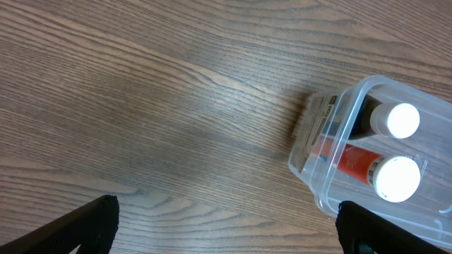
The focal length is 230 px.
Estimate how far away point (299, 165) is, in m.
0.254
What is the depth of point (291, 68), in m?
0.284
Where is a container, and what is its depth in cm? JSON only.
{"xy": [421, 214], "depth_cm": 34.4}
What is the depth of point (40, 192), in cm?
25.8
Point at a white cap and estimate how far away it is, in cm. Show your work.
Position in the image: (394, 116)
Endpoints: (394, 103), (394, 137)
Size in pixels = 137 - 103 = 34 px
Real size: about 2.8 cm
Depth = focal length * real size / size in pixels = 230 * 2.8 / 34 = 18.9 cm
